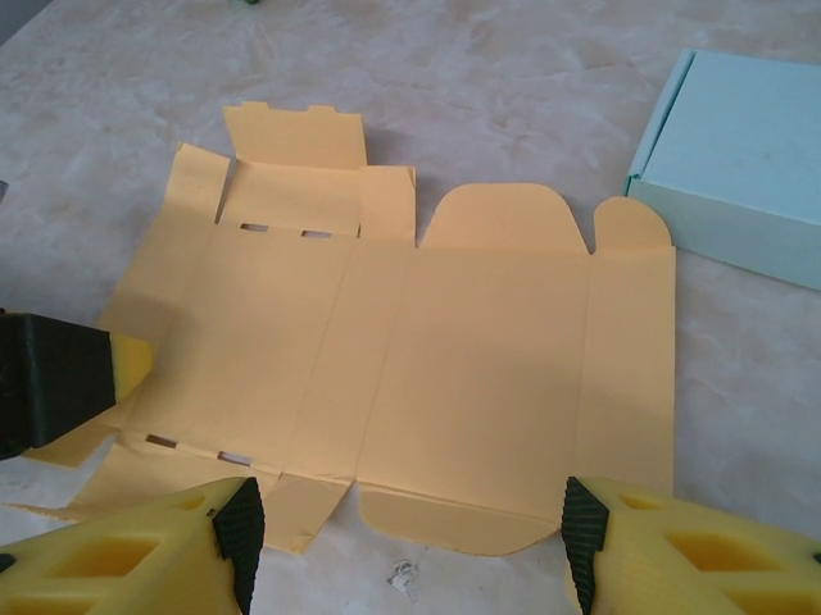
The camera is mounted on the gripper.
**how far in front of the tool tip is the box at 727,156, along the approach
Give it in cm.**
18

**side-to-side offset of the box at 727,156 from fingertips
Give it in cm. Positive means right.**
+16

